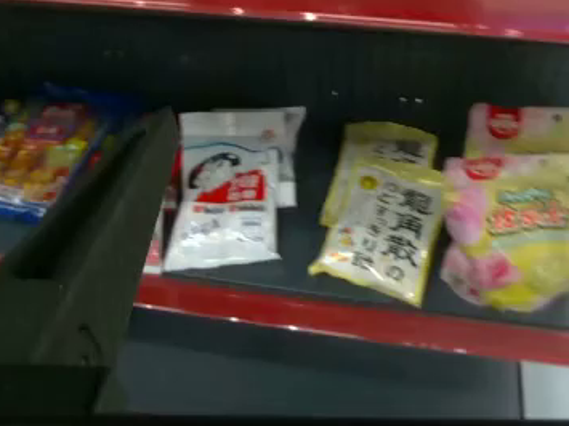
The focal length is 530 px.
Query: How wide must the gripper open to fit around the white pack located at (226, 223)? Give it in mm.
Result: 121 millimetres
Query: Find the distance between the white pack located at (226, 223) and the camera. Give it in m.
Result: 0.650 metres
